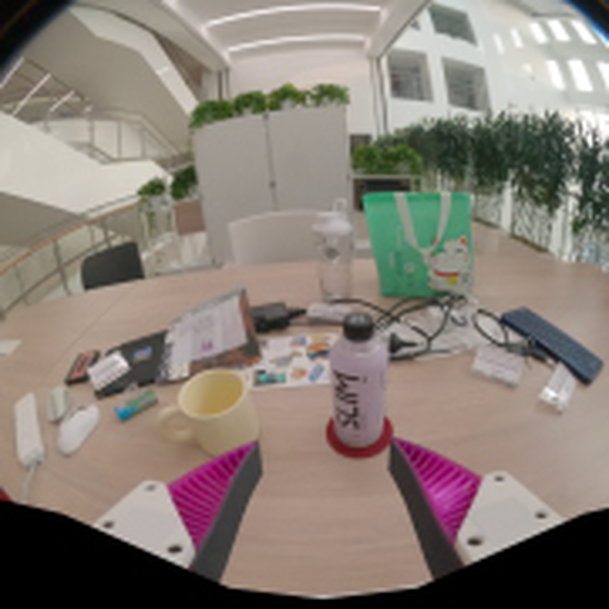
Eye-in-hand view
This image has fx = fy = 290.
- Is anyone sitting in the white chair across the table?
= No, the white chair is empty.
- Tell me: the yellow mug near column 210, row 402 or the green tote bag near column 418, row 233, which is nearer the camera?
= yellow mug
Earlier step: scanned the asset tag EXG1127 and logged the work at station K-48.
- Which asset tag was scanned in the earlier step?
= The asset tag scanned was EXG1127.
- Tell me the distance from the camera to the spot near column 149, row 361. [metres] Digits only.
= 0.542
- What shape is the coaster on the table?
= The coaster is round.
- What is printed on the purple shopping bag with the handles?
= The bag is green, with a white cartoon cat on it.
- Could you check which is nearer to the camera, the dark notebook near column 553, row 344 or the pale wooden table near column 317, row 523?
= pale wooden table
